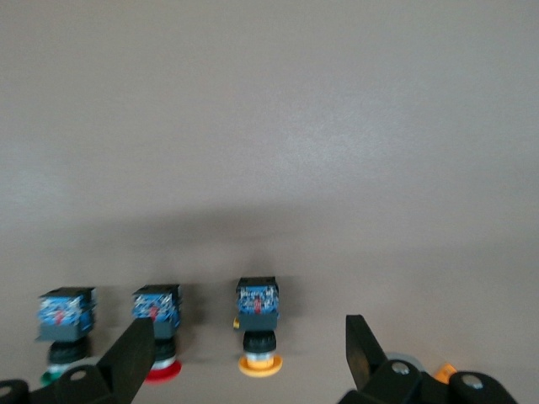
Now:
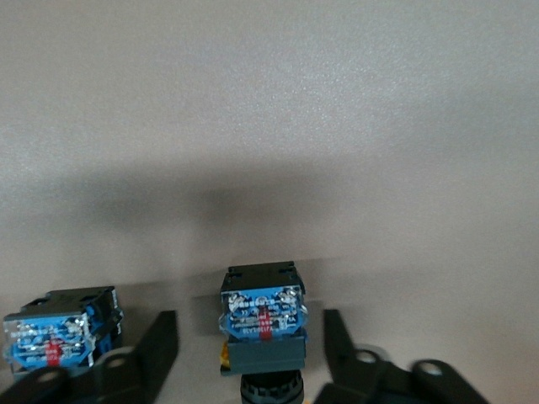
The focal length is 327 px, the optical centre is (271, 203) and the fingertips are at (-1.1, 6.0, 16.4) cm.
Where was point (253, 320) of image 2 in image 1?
[251, 303]
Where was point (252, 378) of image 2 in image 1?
[249, 333]
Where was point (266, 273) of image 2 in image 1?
[260, 281]
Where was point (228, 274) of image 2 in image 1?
[241, 280]
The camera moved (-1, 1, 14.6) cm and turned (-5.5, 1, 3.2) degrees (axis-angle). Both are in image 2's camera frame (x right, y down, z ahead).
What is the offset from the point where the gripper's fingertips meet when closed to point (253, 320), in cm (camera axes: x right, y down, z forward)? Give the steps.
In image 1: (251, 303)
Lens distortion: small
With the camera's turn undone = (251, 303) rotated by (5.5, -1, -3.2) degrees = (250, 271)
Shift in y = 271 - 320 = -49 px
Pixels from centre = 271 - 203 = 68 px
Depth = (focal length × move down - pixels from centre × move ahead) / shift = (327 × 1 - 68 × 14.6) / (-49) = (327 - 992.8) / (-49) = -665.8 / (-49) = 13.6 cm
Right of the camera = (x - centre x) × depth / focal length = (253 - 271) × 13.6 / 327 = -0.7 cm
Down from the camera = (y - centre y) × depth / focal length = (320 - 203) × 13.6 / 327 = 4.9 cm
Offset = (right, down, depth) - fingertips = (-0.7, 4.9, 13.6) - (-1.1, 6.0, 16.4) = (0.4, -1.1, -2.8) cm
Between the fingers? maybe
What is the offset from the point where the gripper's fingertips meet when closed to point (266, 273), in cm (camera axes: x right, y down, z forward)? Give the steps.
In image 1: (260, 281)
Lens distortion: small, but the shift is too small to rely on once the turn is undone
Estimated depth ≈ 14.8 cm
Right of the camera = (x - centre x) × depth / focal length = (266 - 271) × 14.8 / 327 = -0.2 cm
Down from the camera = (y - centre y) × depth / focal length = (273 - 203) × 14.8 / 327 = 3.2 cm
Offset = (right, down, depth) - fingertips = (-0.2, 3.2, 14.8) - (-1.1, 6.0, 16.4) = (0.9, -2.8, -1.6) cm
Between the fingers? no
